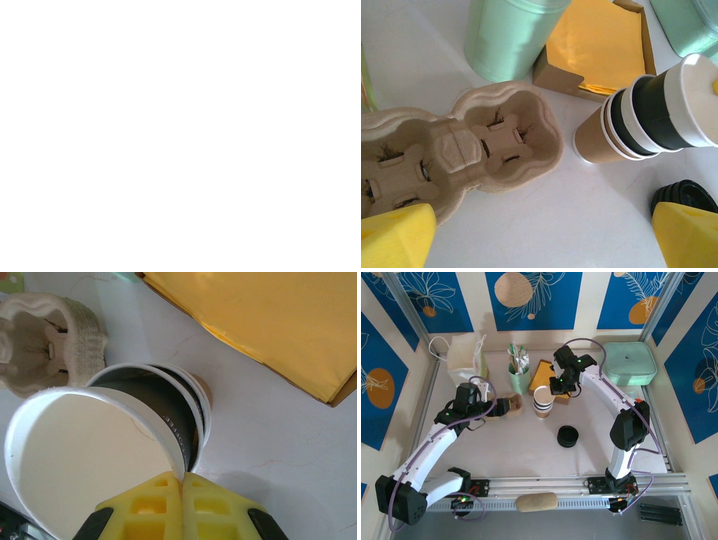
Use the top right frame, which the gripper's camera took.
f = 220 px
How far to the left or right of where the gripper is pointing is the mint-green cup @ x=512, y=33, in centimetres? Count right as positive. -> -3.3
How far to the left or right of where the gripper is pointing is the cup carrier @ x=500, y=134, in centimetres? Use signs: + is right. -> -4.8
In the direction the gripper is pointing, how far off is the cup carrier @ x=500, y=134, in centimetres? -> 15.9
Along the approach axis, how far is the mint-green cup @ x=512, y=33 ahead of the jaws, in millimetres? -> 187
